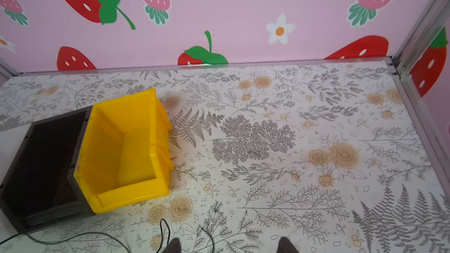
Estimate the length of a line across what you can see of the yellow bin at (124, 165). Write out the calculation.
Physical span ~ 18.5 cm
Edge pixels: (109, 100), (136, 202)
Span in the image = sqrt((136 - 109)**2 + (202 - 100)**2) = 106 px
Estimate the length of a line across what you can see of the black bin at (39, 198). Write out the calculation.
Physical span ~ 18.1 cm
Edge pixels: (42, 120), (45, 227)
Span in the image = sqrt((45 - 42)**2 + (227 - 120)**2) = 107 px
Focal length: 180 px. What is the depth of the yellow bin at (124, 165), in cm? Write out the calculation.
Depth = focal length * physical span / span in the image = 180 * 18.5 / 106 = 31.4 cm
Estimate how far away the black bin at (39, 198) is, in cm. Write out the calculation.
Depth = focal length * physical span / span in the image = 180 * 18.1 / 107 = 30.4 cm
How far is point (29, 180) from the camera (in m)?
0.299
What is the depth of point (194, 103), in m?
0.410
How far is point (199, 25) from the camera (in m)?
0.429
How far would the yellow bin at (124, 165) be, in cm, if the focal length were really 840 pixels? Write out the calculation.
Depth = focal length * physical span / span in the image = 840 * 18.5 / 106 = 146.6 cm
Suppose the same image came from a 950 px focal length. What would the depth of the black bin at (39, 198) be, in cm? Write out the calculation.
Depth = focal length * physical span / span in the image = 950 * 18.1 / 107 = 160.7 cm
